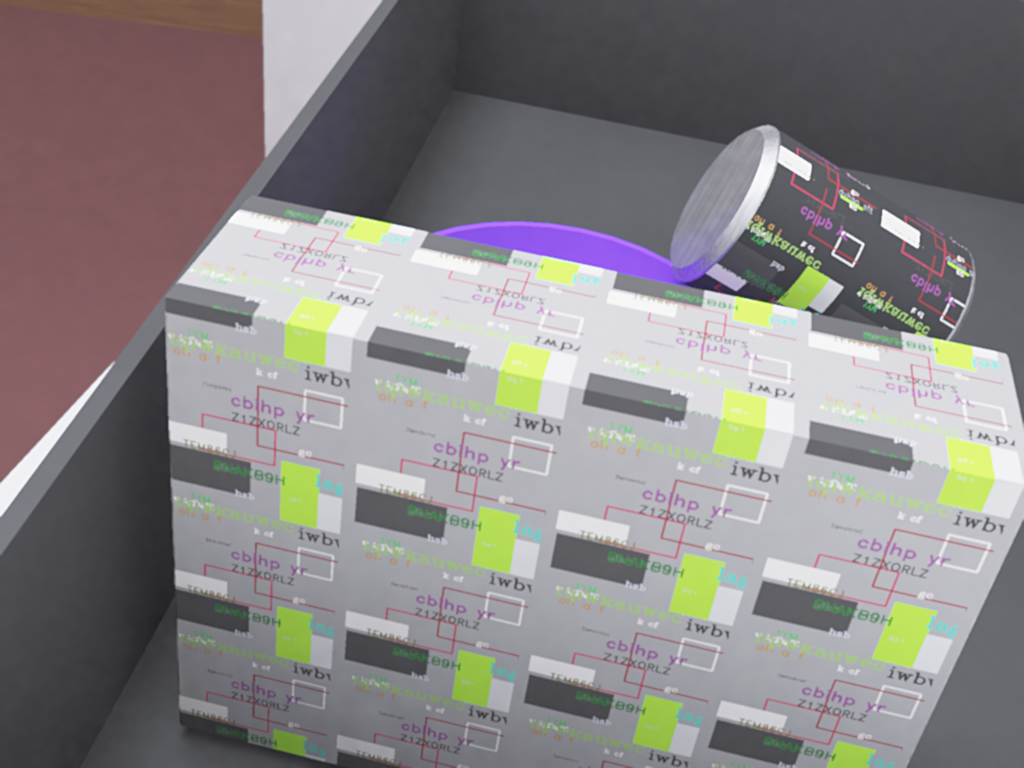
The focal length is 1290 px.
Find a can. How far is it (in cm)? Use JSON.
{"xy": [818, 242], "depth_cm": 51.2}
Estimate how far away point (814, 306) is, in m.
0.52
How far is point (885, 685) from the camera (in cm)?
35.0
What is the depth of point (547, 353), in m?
0.33
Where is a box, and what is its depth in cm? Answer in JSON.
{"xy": [564, 509], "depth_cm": 33.8}
